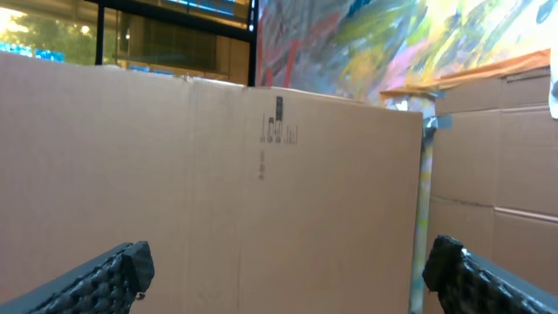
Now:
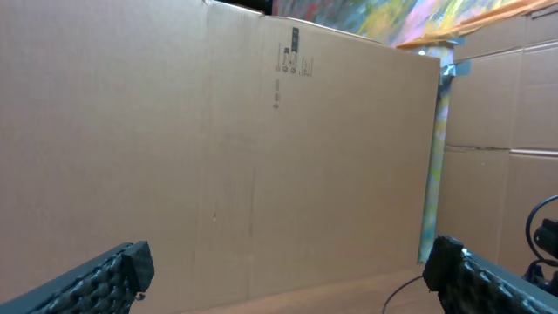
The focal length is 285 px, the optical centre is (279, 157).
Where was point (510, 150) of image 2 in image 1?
[494, 208]
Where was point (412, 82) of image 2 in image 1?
[397, 138]
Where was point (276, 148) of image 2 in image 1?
[262, 219]
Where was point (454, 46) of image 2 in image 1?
[435, 99]
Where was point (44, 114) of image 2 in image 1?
[12, 212]
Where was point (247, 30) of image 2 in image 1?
[230, 104]
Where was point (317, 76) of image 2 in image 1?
[303, 142]
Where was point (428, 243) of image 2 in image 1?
[418, 292]
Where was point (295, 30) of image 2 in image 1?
[279, 98]
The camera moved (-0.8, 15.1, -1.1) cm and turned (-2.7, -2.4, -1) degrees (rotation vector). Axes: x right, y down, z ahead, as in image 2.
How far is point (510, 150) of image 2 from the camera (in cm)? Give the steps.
Match in image 1: (494, 208)
Lens distortion: small
Corrected for the turn = (494, 208) rotated by (2.7, 2.4, 1) degrees = (511, 200)
Shift in y = 200 - 150 = 50 px
Pixels from centre = 200 - 157 = 43 px
Depth = (focal length * move down - pixels from centre * move ahead) / shift = (285 * 15.1 - 43 * (-1.1)) / 50 = (4303.5 - (-47.3)) / 50 = 4350.8 / 50 = 87.0 cm
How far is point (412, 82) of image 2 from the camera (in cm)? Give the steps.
Match in image 1: (397, 138)
Lens distortion: small
Corrected for the turn = (397, 138) rotated by (2.7, 2.4, 1) degrees = (412, 126)
Shift in y = 126 - 82 = 44 px
Pixels from centre = 126 - 157 = -31 px
Depth = (focal length * move down - pixels from centre * move ahead) / shift = (285 * 15.1 - (-31) * (-1.1)) / 44 = (4303.5 - 34.1) / 44 = 4269.4 / 44 = 97.0 cm
